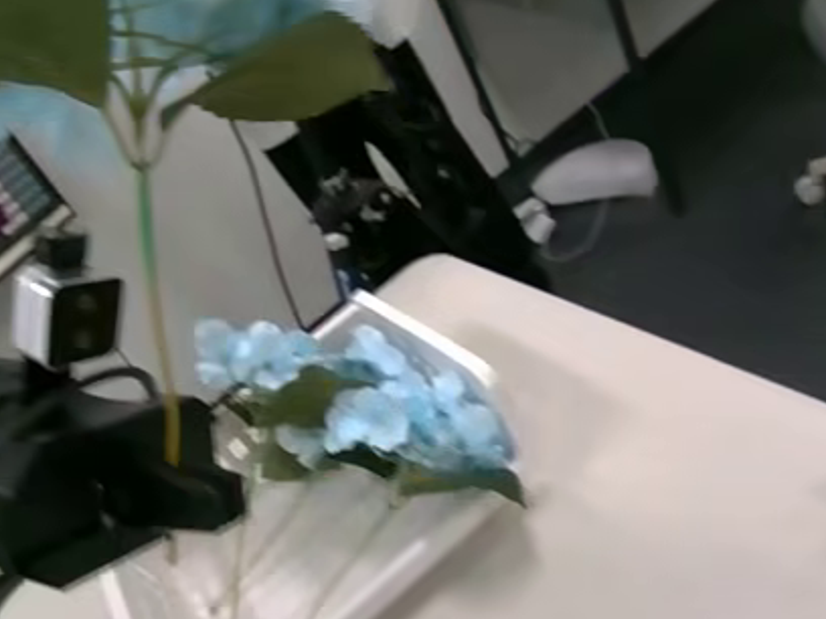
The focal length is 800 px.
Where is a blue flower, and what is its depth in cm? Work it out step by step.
Pixel: (355, 417)
Edge pixels: (326, 422), (407, 419)
Span in pixels = sqrt((407 - 326)^2 + (422 - 419)^2) = 81 px
Real span ≈ 7.0 cm
Depth = focal length * real span / span in pixels = 800 * 7.0 / 81 = 69.1 cm
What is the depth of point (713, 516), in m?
0.597
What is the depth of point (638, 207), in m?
2.294
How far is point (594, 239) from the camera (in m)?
2.288
